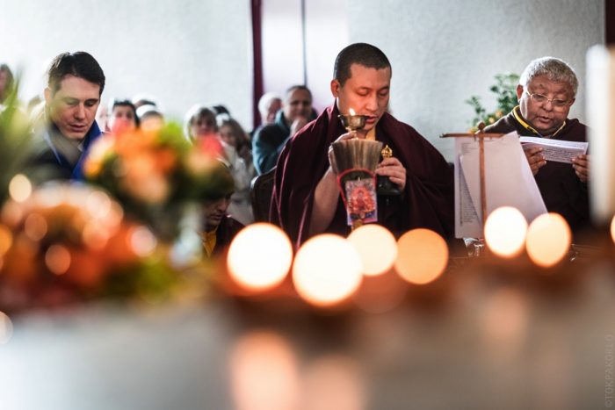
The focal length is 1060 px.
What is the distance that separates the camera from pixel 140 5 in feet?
33.4

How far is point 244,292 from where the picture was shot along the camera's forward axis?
5.27 feet

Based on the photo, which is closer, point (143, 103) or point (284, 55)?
point (143, 103)

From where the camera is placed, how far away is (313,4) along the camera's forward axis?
9633 mm

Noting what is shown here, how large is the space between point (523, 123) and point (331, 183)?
91 cm

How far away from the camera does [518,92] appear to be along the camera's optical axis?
3.54 m

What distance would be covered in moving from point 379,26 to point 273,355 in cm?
687

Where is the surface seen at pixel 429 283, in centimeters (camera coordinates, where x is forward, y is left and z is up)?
(166, -19, -12)

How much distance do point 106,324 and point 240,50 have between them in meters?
9.23

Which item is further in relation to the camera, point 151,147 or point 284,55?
point 284,55

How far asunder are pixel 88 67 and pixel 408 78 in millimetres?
4851

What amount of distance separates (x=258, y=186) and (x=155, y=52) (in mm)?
7193

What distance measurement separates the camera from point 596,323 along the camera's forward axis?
124cm

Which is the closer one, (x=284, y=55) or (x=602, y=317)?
(x=602, y=317)

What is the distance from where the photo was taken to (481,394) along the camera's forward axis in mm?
930

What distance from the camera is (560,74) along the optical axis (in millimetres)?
3324

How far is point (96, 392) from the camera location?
3.01 feet

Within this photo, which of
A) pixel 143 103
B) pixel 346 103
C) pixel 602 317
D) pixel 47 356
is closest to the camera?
pixel 47 356

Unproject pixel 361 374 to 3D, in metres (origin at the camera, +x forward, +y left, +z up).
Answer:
(1.00, -0.05, -0.16)

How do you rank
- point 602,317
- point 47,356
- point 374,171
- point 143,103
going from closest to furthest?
point 47,356 → point 602,317 → point 374,171 → point 143,103

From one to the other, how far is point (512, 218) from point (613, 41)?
13.5 feet

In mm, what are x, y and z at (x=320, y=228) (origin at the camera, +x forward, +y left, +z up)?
(2975, -36, -66)

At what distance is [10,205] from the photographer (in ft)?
4.11
